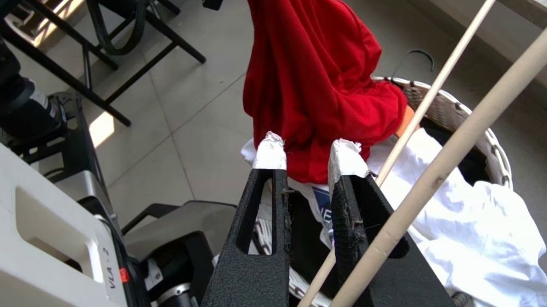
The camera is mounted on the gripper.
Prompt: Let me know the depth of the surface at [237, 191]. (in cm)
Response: 104.5cm

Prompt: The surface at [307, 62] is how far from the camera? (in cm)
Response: 39.9cm

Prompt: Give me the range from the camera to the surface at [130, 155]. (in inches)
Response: 53.6in

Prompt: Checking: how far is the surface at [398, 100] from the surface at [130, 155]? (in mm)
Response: 1139mm

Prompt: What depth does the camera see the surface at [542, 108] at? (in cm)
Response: 70.8cm

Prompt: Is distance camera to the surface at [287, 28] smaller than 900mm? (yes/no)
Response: yes

